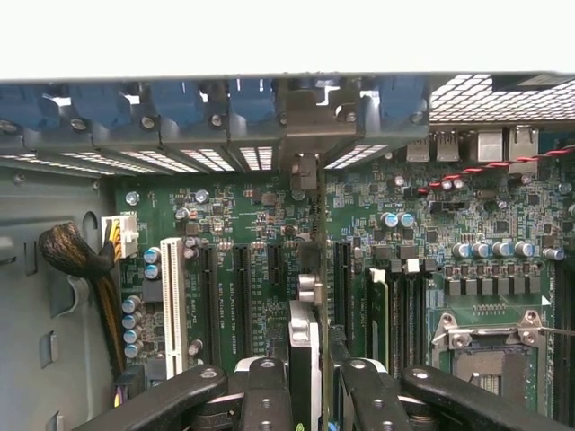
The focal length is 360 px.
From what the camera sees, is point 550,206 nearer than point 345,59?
No

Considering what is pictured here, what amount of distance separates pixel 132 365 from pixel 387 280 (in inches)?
6.44

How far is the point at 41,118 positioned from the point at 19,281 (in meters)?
0.081

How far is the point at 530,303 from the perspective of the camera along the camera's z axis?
0.227 meters

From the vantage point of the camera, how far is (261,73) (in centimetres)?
6.6

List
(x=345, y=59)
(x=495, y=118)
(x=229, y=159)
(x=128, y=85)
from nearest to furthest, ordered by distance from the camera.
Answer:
(x=345, y=59) → (x=128, y=85) → (x=229, y=159) → (x=495, y=118)

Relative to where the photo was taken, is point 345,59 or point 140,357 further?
point 140,357

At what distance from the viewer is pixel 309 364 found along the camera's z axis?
137mm

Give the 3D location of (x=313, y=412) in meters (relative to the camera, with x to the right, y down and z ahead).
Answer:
(0.010, 0.076, 0.139)

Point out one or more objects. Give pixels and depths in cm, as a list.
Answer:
- gpu (304, 328): 14.5 cm
- chip socket (492, 353): 22.5 cm
- blue clips (180, 102): 9.3 cm
- green board (225, 225): 21.6 cm

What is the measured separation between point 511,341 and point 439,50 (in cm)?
22.5

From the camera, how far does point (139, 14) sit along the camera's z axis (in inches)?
2.52

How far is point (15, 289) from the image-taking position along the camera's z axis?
139 mm

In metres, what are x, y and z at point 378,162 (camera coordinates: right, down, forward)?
(0.057, -0.036, 0.217)

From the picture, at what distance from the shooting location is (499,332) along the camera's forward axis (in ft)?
0.727

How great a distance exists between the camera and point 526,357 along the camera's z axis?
0.227m

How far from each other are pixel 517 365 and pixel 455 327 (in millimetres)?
49

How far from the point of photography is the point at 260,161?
0.527 feet
